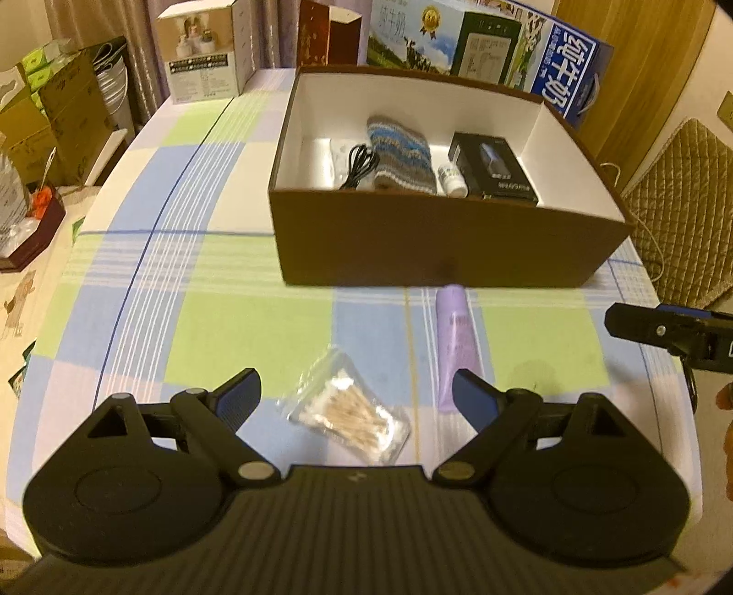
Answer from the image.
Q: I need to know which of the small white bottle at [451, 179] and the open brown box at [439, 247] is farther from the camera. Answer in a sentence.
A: Of the small white bottle at [451, 179] and the open brown box at [439, 247], the one with the larger depth is the small white bottle.
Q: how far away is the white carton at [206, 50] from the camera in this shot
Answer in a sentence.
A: The white carton at [206, 50] is at a depth of 41.1 cm.
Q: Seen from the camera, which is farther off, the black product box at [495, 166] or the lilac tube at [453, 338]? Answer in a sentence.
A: Between the black product box at [495, 166] and the lilac tube at [453, 338], the one lying at greater depth is the black product box.
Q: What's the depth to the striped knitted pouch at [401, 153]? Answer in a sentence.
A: Seen from the camera, the striped knitted pouch at [401, 153] lies at a depth of 37.8 cm.
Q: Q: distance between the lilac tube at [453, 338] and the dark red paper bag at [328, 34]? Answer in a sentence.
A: distance from the lilac tube at [453, 338] to the dark red paper bag at [328, 34] is roughly 47.7 cm
